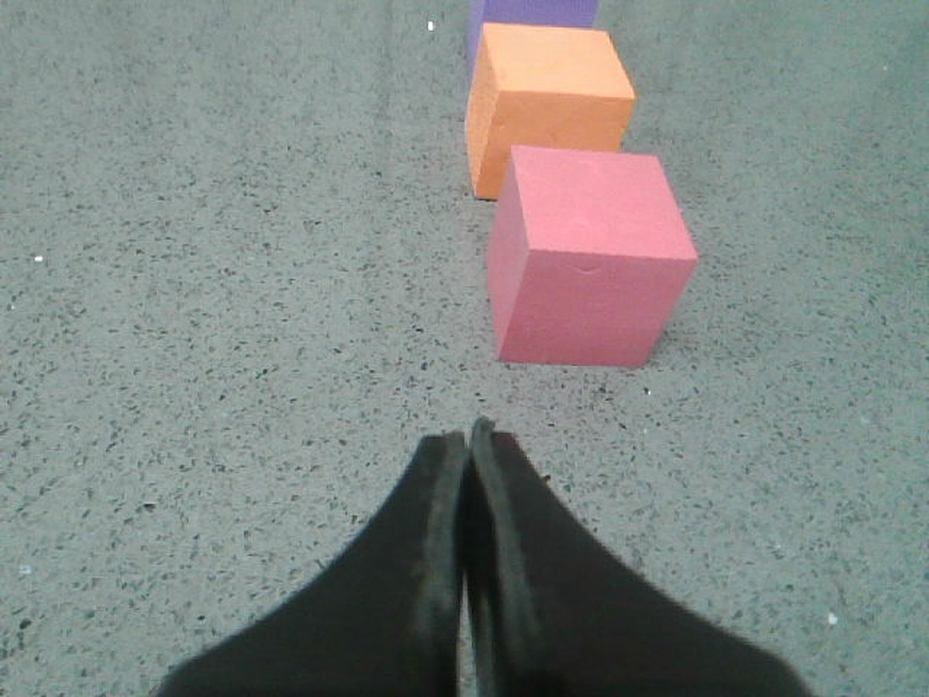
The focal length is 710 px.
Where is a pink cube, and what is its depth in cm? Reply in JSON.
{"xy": [591, 254], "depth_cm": 23.9}
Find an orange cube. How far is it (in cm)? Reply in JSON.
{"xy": [549, 86], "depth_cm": 30.8}
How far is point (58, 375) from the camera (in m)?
0.247
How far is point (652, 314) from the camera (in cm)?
26.3
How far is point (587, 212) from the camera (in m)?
0.252
